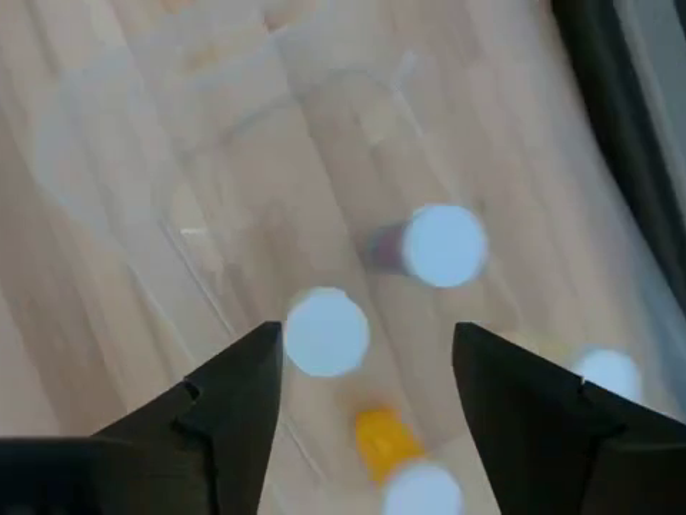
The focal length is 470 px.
What left/right and up/down correction puts the small white cap located at <423, 492> dead ahead of the jaws in centimetres? Answer in JSON. Count left and up as positive.
=> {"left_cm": -2.6, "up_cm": -9.1}
Please tell me the depth of the small white cap located at <423, 492> as seen from the camera. I need it in centimetres. Answer in JSON.
=> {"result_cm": 17.9}
